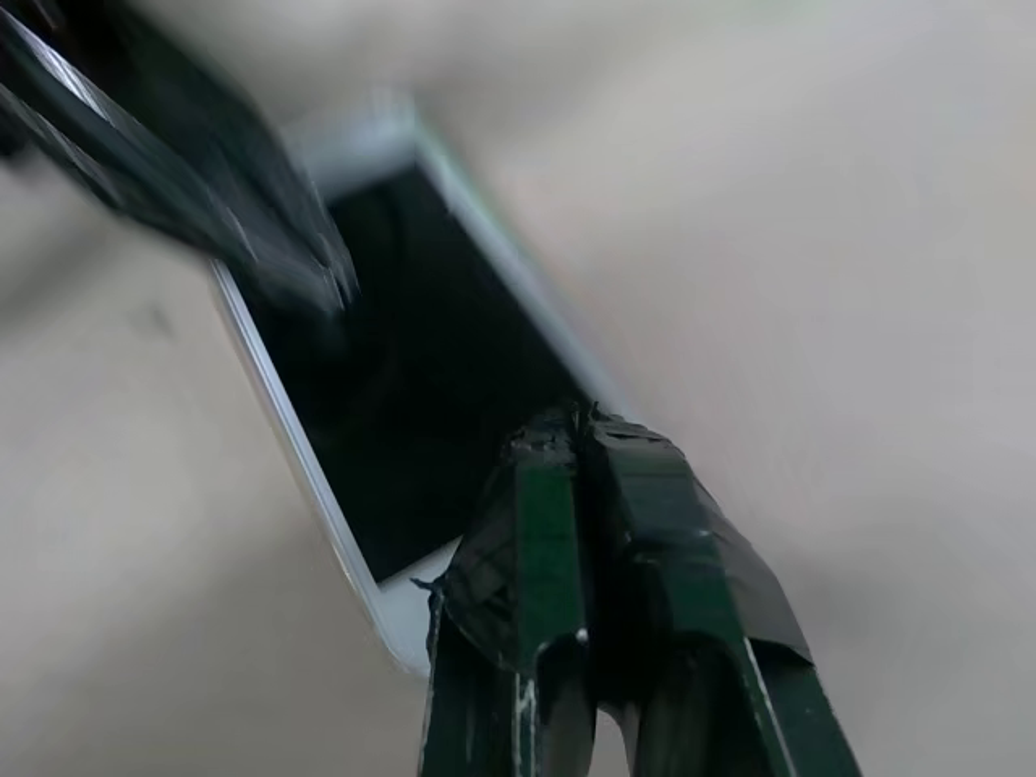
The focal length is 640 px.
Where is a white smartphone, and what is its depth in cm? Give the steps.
Location: (423, 211)
Edges: (290, 446), (546, 282)
Span in pixels = sqrt((546 - 290)^2 + (446 - 282)^2) = 304 px
Physical span: about 6.2 cm
Distance from the camera = focal length * physical span / span in pixels = 640 * 6.2 / 304 = 13.1 cm
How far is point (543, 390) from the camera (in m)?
0.126
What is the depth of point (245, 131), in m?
0.112
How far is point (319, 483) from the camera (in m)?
0.121
